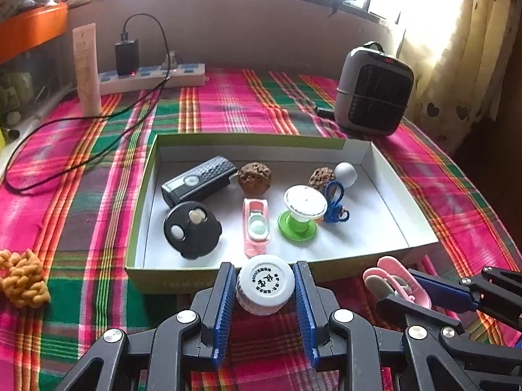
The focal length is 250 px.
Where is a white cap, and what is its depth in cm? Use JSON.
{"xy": [266, 279], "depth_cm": 10.9}
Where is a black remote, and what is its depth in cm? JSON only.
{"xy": [197, 183], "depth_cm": 19.6}
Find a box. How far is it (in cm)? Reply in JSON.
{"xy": [387, 223], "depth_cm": 23.0}
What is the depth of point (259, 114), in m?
0.343
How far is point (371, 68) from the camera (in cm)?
28.2
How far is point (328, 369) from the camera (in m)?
0.066
